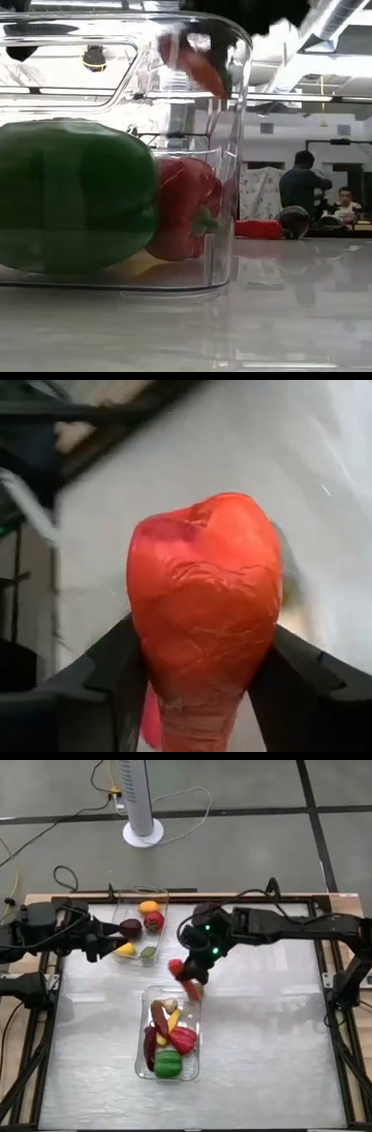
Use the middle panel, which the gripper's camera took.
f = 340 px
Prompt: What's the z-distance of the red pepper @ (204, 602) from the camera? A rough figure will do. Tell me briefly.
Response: Measured from the camera, the red pepper @ (204, 602) is 7 cm away.

